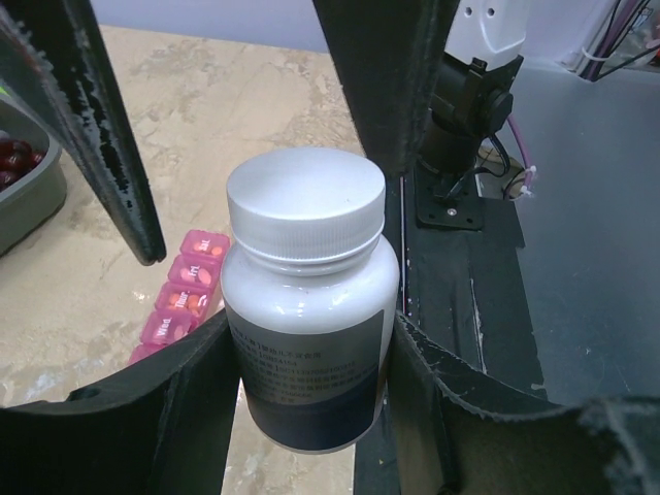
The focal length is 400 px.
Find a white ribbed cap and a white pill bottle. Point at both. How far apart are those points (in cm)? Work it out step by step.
White ribbed cap: at (305, 205), depth ≈ 8.7 cm
White pill bottle: at (310, 268), depth ≈ 9.0 cm
Offset in the image plane ≈ 1.4 cm
Depth offset = 9.0 − 8.7 = 0.3 cm
Distance = √(offset in the image plane² + depth offset²) = √(1.4² + 0.3²) = 1.4 cm
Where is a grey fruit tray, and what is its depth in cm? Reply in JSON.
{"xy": [35, 198], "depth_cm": 35.5}
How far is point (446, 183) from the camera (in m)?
0.44
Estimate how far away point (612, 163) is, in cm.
50.2
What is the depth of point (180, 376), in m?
0.08
